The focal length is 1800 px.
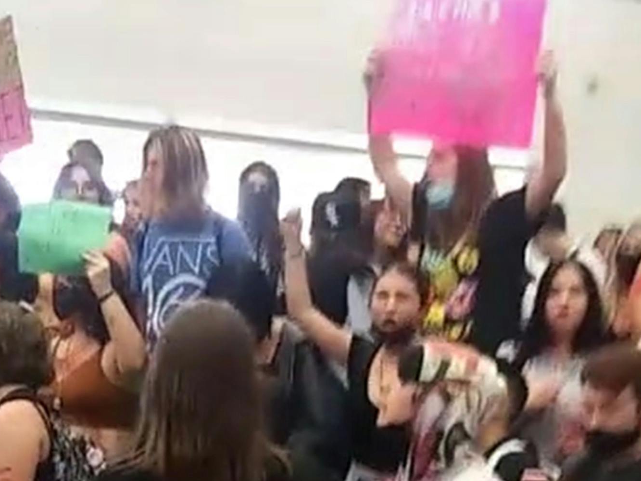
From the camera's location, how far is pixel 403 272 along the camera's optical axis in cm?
425

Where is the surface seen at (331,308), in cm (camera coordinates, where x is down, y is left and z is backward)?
(17, -3, -464)

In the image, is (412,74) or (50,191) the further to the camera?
(50,191)

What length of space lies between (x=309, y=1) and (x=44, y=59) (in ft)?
3.84

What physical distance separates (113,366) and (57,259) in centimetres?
36

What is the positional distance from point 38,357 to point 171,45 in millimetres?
4192

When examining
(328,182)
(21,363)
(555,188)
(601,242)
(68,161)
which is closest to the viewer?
(21,363)

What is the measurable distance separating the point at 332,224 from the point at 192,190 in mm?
623

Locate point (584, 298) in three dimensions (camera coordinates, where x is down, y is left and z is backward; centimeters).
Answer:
(13, -60, -411)

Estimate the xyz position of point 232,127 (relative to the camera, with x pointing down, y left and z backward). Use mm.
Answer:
(-481, 375, -7664)

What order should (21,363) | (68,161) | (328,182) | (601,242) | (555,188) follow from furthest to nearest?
1. (328,182)
2. (68,161)
3. (601,242)
4. (555,188)
5. (21,363)

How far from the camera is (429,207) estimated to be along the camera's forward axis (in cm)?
441

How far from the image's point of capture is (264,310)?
445 centimetres

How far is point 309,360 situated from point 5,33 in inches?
57.2

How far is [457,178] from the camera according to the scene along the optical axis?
173 inches

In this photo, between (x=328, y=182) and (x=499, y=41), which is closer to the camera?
(x=499, y=41)

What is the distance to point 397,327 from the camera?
4.19 meters

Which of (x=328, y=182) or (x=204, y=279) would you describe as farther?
(x=328, y=182)

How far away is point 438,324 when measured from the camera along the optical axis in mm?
4309

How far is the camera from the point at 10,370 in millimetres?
3611

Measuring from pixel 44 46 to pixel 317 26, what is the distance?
3.87 ft

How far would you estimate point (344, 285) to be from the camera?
15.3 feet

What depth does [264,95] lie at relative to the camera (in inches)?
303
